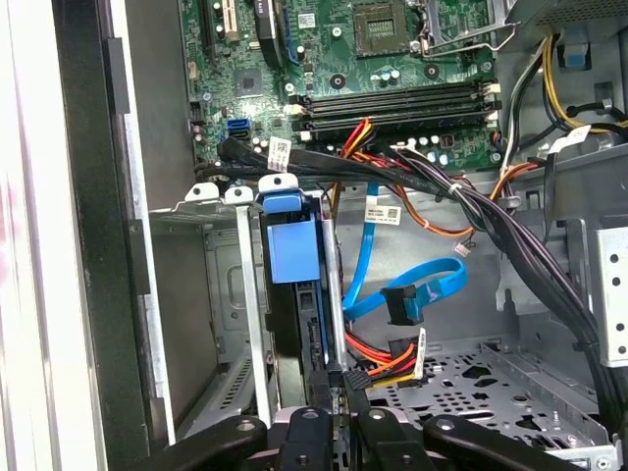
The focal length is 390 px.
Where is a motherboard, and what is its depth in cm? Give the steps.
Pixel: (295, 71)
Endpoints: (188, 84), (496, 84)
Apparent size = 496 − 188 = 308 px
True size ≈ 24.0 cm
Distance from the camera = focal length × true size / apparent size = 390 × 24.0 / 308 = 30.4 cm
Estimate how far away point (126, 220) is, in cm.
16.1
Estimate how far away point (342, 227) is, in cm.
32.8
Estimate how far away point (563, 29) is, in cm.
28.6
